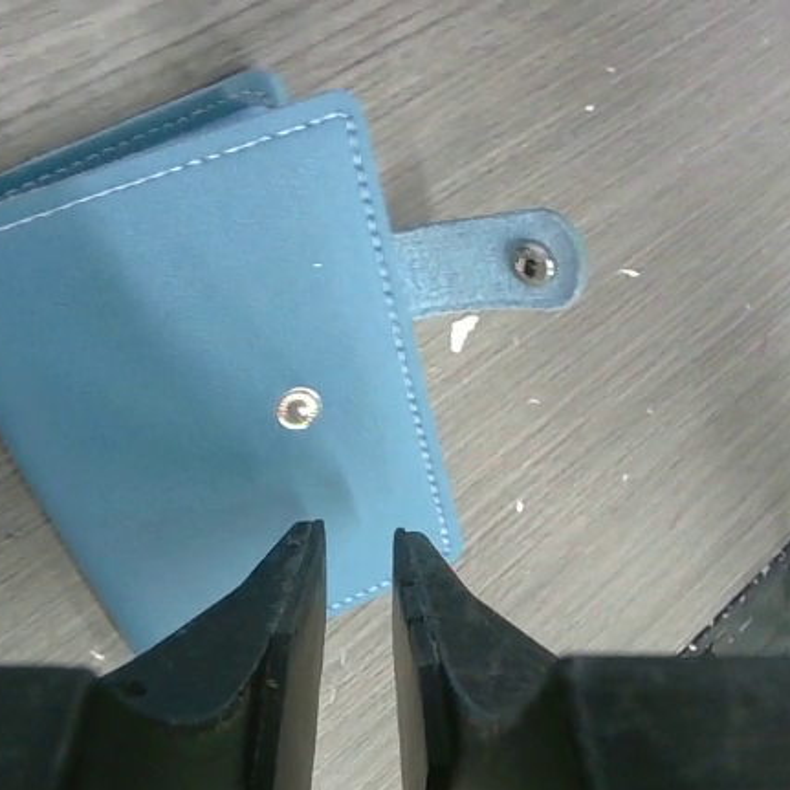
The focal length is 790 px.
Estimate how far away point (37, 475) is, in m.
0.14
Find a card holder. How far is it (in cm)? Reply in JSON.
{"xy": [176, 288], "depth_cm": 13.2}
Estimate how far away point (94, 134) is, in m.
0.14
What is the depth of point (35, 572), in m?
0.16
